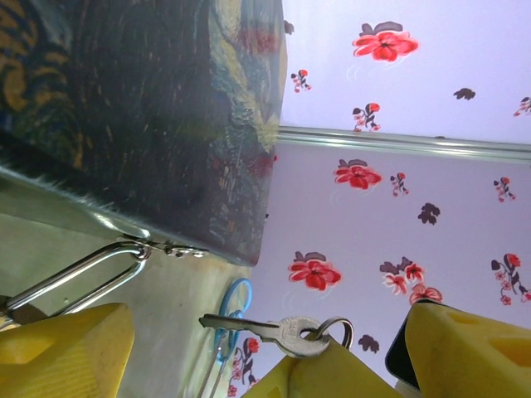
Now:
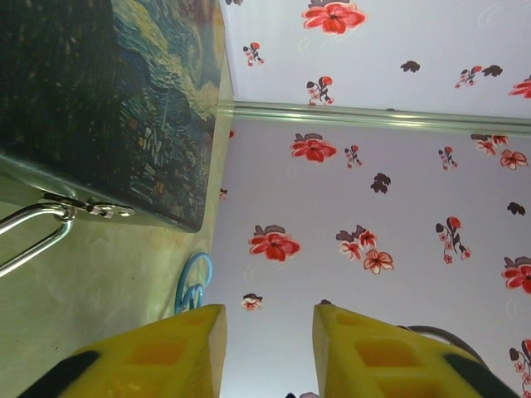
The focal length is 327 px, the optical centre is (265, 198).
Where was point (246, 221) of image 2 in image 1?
[286, 247]
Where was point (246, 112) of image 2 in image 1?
[289, 137]
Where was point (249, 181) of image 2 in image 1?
[290, 205]
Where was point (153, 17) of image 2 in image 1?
[238, 57]
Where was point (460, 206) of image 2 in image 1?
[518, 243]
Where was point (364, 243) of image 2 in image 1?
[410, 276]
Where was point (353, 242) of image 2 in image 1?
[398, 275]
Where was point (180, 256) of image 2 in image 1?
[223, 281]
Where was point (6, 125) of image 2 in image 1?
[123, 182]
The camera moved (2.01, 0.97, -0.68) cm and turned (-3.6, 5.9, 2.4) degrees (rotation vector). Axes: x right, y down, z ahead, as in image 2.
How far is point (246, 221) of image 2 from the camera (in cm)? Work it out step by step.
Same point in image 1: (286, 247)
Lens distortion: small
With the camera's turn undone = (286, 247) rotated by (3.6, -5.9, -2.4) degrees = (254, 226)
Parallax in x = 254 - 246 = 8 px, too small to triangulate
Depth ≈ 79.2 cm
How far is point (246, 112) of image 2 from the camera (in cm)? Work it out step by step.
Same point in image 1: (289, 137)
Lens distortion: small
With the camera's turn undone = (289, 137) rotated by (3.6, -5.9, -2.4) degrees = (252, 115)
Parallax in x = 252 - 246 = 6 px, too small to triangulate
Depth ≈ 88.9 cm
